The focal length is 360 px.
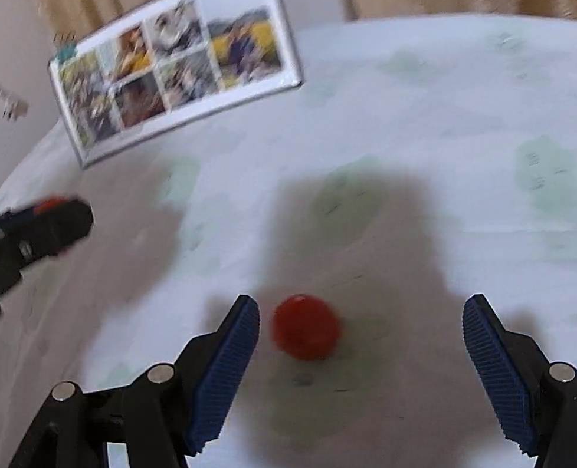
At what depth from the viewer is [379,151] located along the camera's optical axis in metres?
0.23

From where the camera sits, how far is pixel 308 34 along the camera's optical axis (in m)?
0.39

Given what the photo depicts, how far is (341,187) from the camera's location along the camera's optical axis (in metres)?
0.22

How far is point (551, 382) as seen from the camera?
0.06 metres

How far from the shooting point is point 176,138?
35.6 centimetres

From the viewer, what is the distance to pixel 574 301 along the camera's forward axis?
0.400ft

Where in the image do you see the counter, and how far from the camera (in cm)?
(479, 153), 20.1 cm

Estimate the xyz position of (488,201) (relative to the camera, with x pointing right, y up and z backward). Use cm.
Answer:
(10.9, 1.7, -17.6)

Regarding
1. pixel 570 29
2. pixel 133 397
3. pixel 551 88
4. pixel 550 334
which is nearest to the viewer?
pixel 133 397

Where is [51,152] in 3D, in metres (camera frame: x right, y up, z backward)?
(-0.418, 0.127, -0.520)

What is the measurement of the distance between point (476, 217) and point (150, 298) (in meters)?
0.20

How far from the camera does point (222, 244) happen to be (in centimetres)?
22.3

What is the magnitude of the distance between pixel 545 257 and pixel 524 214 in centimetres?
3.0

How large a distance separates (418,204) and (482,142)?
0.07 metres

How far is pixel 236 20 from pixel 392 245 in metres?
0.28

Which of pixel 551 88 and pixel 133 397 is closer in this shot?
pixel 133 397

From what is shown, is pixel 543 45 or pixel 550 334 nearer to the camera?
pixel 550 334

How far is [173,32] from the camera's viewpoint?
1.062 feet
